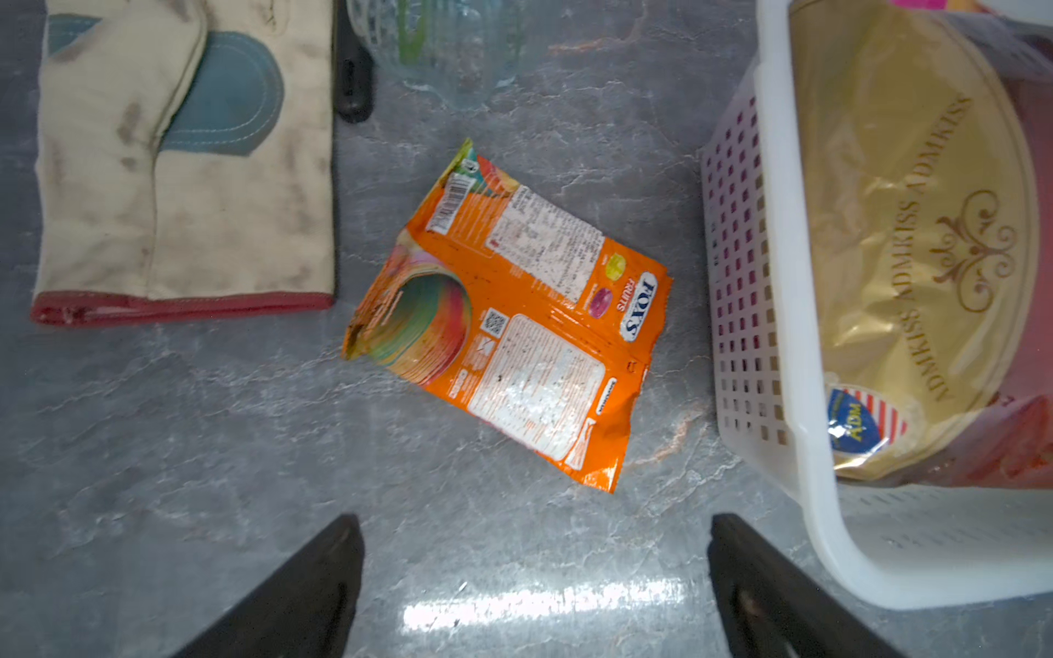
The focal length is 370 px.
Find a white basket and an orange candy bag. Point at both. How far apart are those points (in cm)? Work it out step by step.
White basket: pixel (916, 546), depth ≈ 15.1 cm
Orange candy bag: pixel (513, 311), depth ≈ 20.0 cm
Gap across the image ≈ 19.1 cm
Depth gap = 20.0 - 15.1 = 4.9 cm
Total distance = √(gap across the image² + depth gap²) = √(19.1² + 4.9²) = 19.7 cm
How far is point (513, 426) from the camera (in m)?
0.204
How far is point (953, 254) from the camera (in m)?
0.136
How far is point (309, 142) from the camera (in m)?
0.210
